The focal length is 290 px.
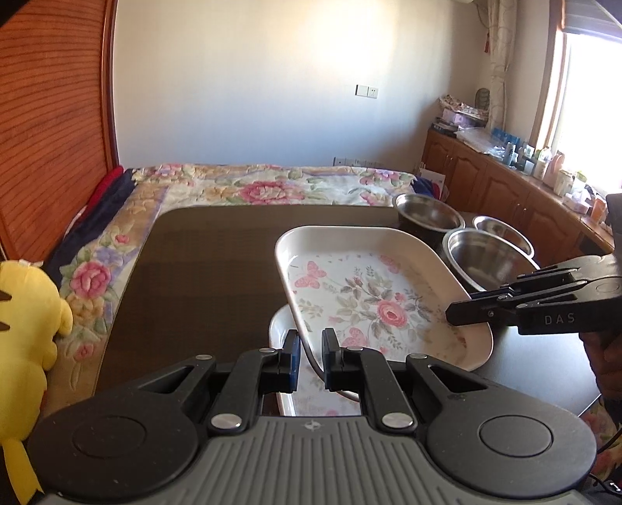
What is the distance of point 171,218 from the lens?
0.429 metres

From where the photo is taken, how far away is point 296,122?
1926mm

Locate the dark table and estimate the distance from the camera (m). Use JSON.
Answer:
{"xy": [210, 264], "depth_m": 0.350}

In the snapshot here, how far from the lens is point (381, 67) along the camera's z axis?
68.03 inches

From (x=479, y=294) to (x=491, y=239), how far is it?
24.1cm

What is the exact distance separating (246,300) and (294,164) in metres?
2.001

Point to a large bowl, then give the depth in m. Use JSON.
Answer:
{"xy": [486, 260], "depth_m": 0.382}

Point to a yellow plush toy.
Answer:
[23, 330]

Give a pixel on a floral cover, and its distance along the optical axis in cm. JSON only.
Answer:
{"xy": [264, 190], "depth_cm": 117.1}

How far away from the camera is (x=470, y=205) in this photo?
1.702 metres

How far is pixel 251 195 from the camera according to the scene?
113.0 cm

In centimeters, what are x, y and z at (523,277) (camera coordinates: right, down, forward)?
(17.7, 0.8, 19.7)

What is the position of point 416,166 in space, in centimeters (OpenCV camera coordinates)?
(88.7, -87.8, 225.0)

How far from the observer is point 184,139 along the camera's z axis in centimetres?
182.9

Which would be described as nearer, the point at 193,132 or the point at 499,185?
the point at 499,185

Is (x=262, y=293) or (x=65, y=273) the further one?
(x=65, y=273)

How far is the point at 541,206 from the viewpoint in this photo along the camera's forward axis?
3.693 feet

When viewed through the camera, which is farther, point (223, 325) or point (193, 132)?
point (193, 132)

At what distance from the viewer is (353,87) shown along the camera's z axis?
1809mm

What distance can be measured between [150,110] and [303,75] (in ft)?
3.720

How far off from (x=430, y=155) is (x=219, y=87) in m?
1.720
